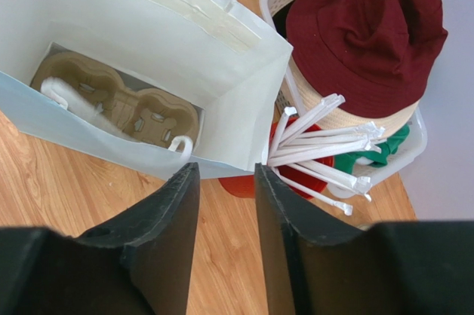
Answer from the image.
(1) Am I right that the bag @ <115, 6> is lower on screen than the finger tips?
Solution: No.
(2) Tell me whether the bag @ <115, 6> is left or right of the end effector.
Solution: From what I can see, left.
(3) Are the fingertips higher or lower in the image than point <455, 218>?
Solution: The fingertips are higher in the image.
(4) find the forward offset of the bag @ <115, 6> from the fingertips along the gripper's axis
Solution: That'd be 210mm.
